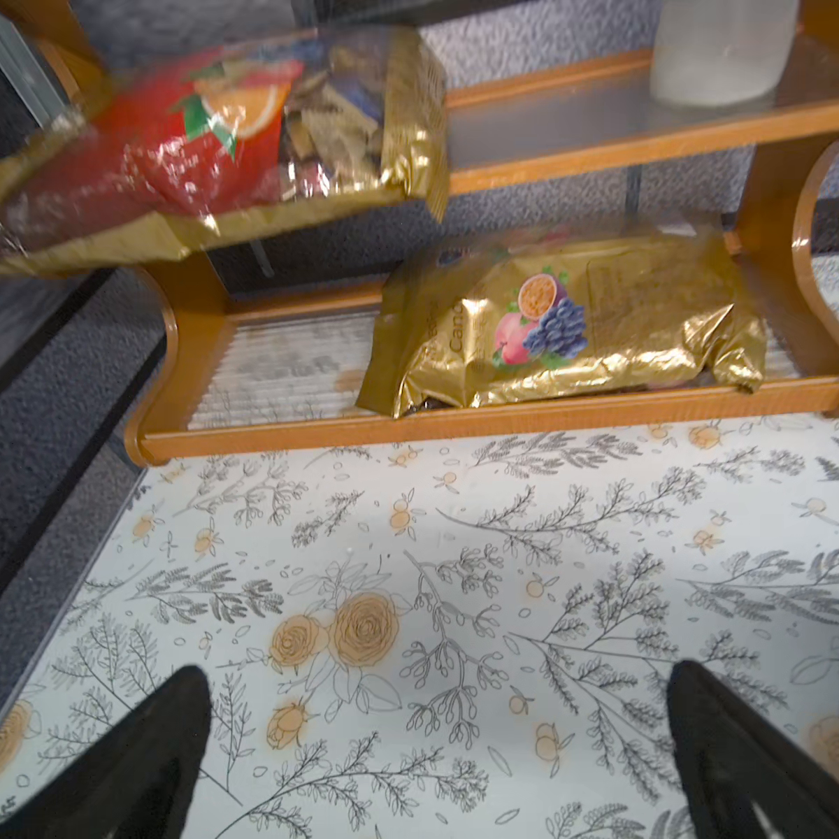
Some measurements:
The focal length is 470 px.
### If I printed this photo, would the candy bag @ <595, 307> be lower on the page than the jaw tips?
No.

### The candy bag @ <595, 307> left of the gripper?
No.

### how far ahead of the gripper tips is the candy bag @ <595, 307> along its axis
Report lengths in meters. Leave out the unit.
0.246

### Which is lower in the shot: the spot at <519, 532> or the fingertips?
The fingertips.

